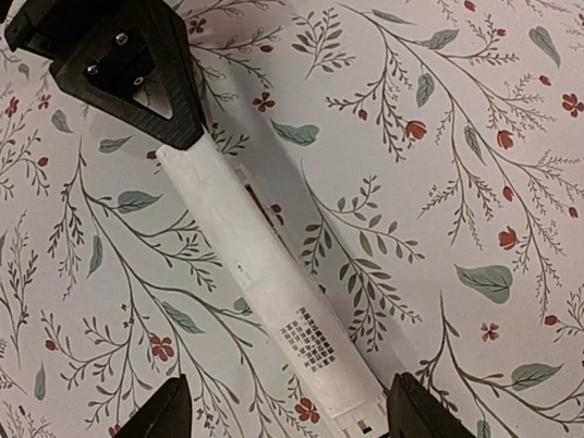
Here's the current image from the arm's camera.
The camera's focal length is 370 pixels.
Question: checking depth order, the spot at column 294, row 126 or the spot at column 95, row 64 nearer the camera?
Answer: spot at column 95, row 64

Question: Please give distance of the spot at column 294, row 126 from the spot at column 94, row 33. I need it in cm. Number only.
Answer: 11.9

Question: what's the real distance the spot at column 203, row 85 to the spot at column 190, row 3
I need it in cm. Number only.
Answer: 7.7

Question: In this image, is the spot at column 203, row 85 over 9 cm away from the camera? Write 1 for yes and 0 for no.
Answer: 1

Question: Relative to the camera, is the spot at column 190, row 3 farther off than the spot at column 133, row 394? Write 1 for yes and 0 for no.
Answer: 1

Question: Which sits closer to the camera, the spot at column 94, row 33 or the spot at column 233, row 369, in this frame?
Answer: spot at column 94, row 33

